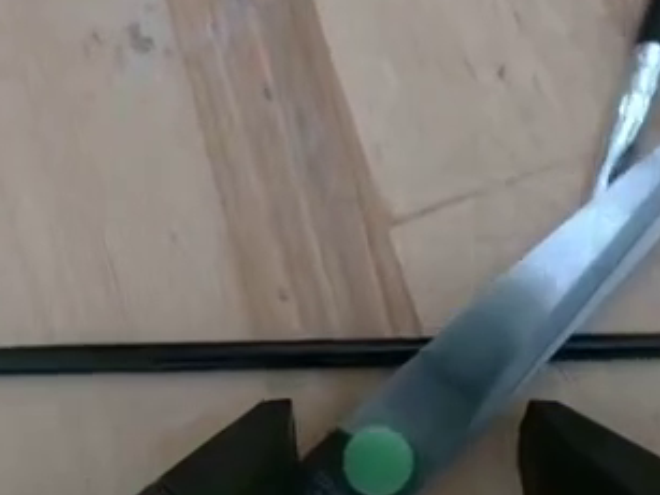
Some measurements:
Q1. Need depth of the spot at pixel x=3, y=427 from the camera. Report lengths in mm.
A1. Approximately 89 mm.

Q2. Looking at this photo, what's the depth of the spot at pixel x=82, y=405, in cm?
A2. Approximately 8.8 cm.

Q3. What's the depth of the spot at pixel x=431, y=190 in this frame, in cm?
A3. Approximately 8.6 cm.

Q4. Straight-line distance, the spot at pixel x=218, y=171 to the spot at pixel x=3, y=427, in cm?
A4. Approximately 4.4 cm.

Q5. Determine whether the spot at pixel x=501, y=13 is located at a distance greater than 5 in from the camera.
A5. No.

